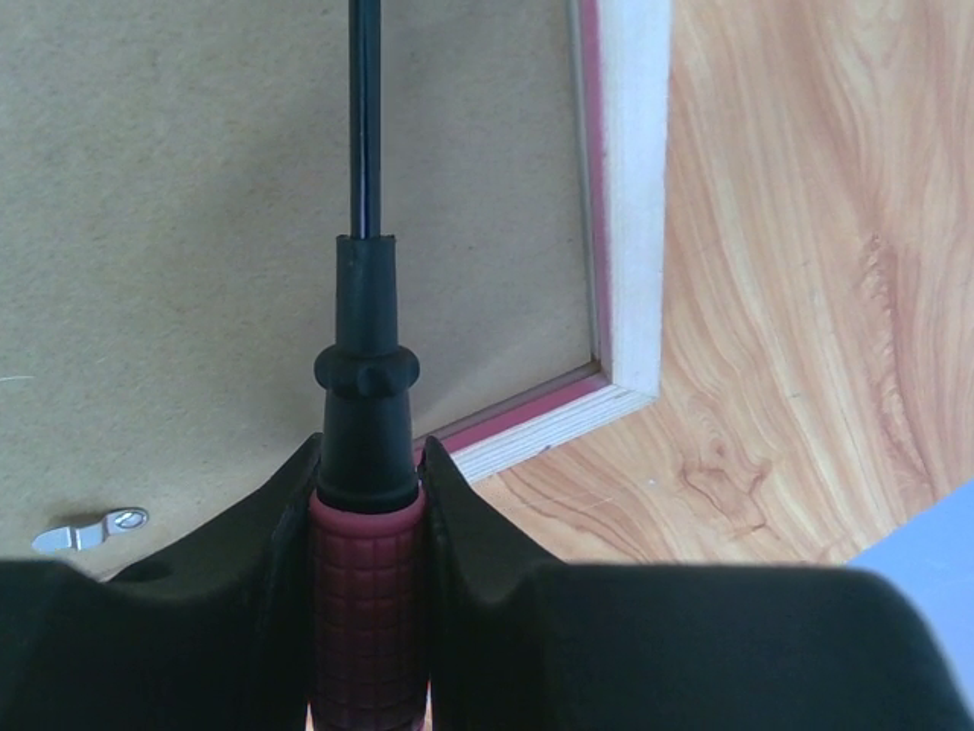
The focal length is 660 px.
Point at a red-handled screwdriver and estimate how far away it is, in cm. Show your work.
Location: (369, 498)
Edge pixels: (316, 366), (418, 365)
Apparent size = sqrt((418 - 316)^2 + (366 - 365)^2) = 102 px
Real size ≈ 1.6 cm
Depth = focal length * real size / apparent size = 660 * 1.6 / 102 = 10.4 cm
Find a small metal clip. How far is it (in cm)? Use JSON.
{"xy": [127, 518], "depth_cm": 15.0}
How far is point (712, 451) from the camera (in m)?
0.238
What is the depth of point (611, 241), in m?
0.139
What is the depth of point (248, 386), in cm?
14.0
